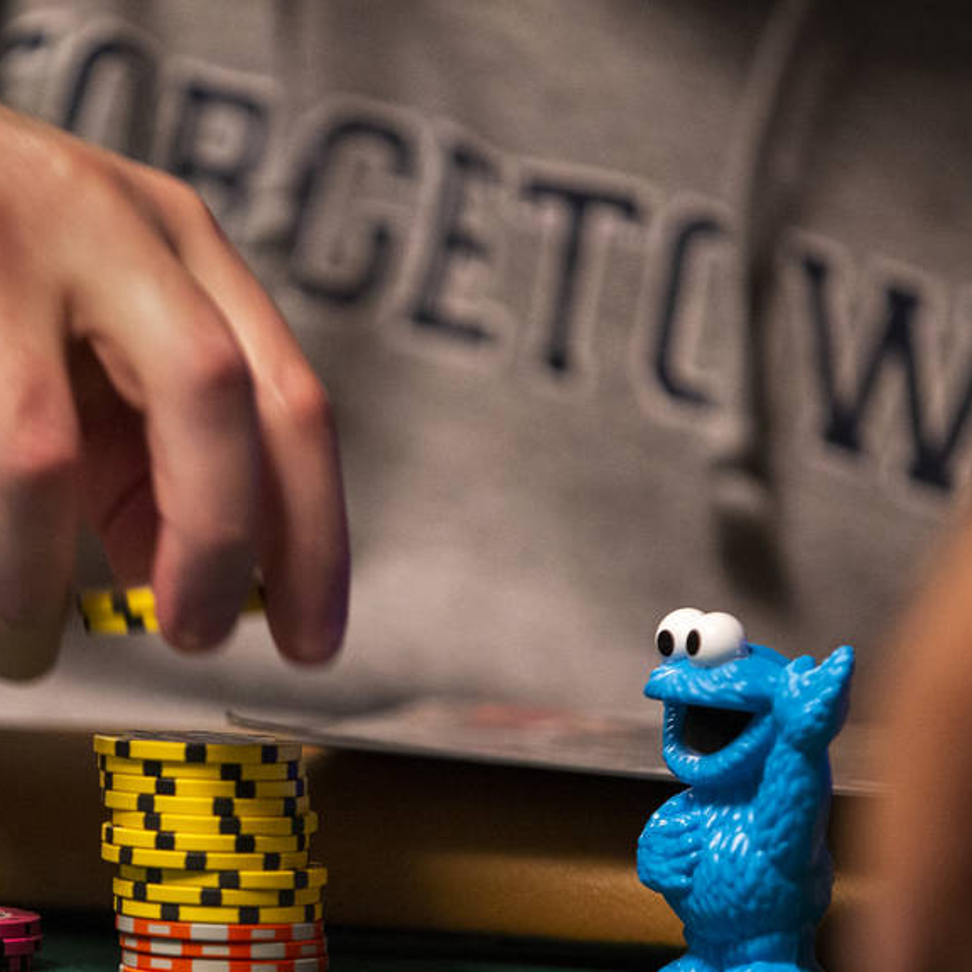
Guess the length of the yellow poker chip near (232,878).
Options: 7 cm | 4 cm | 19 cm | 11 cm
4 cm
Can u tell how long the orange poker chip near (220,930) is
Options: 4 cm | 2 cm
4 cm
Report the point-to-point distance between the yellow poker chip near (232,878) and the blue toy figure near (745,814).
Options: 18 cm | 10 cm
10 cm
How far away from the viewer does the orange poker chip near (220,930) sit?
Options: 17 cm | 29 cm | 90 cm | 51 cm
51 cm
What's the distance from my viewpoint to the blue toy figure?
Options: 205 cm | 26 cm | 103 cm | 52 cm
52 cm
